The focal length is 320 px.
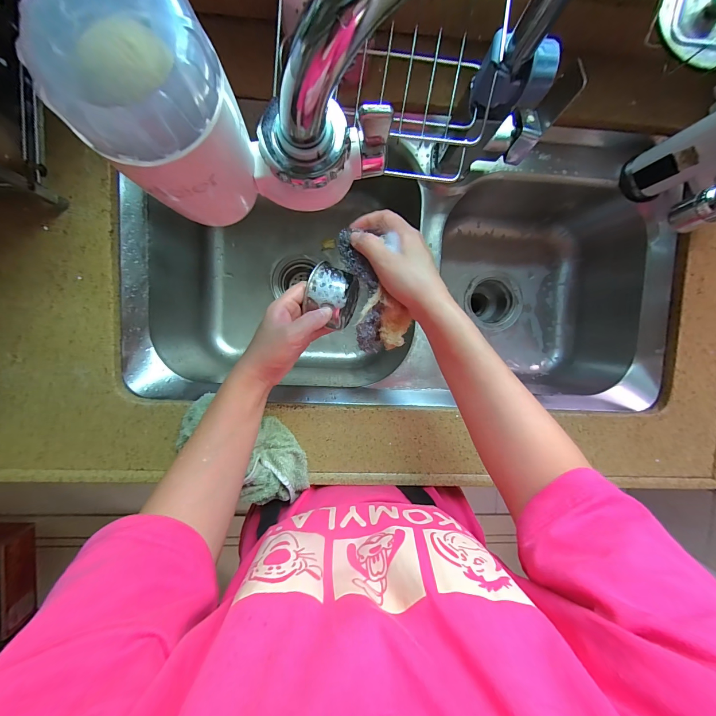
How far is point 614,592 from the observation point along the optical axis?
6.87 inches

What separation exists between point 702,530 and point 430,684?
51.04 inches

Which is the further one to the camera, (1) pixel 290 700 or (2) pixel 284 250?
(2) pixel 284 250

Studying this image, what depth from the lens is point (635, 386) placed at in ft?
1.432

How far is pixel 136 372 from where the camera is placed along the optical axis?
0.409 metres

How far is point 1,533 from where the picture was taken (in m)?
1.037

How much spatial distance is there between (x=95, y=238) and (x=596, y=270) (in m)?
0.709

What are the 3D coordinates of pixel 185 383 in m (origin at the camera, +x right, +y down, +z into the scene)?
(-0.226, 0.033, 0.422)

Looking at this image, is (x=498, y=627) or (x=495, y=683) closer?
(x=495, y=683)

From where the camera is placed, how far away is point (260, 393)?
31.8cm

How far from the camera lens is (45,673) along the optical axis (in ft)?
0.521

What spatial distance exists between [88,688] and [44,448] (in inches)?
13.64

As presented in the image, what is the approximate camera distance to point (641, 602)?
0.167 m

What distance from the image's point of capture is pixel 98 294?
1.238 feet

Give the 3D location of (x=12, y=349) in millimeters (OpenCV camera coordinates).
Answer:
(-407, -10, 379)

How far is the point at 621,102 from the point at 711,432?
17.33 inches

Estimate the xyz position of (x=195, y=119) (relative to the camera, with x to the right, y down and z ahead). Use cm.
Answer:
(-6.2, -9.2, 12.4)

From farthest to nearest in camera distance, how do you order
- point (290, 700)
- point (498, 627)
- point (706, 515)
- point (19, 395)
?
1. point (706, 515)
2. point (19, 395)
3. point (498, 627)
4. point (290, 700)

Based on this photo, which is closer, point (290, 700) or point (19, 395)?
point (290, 700)

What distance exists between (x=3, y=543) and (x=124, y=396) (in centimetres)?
121.5

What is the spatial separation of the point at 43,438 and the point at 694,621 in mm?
592

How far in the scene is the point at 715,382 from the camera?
1.396 ft

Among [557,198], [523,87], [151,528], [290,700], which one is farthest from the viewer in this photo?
[557,198]
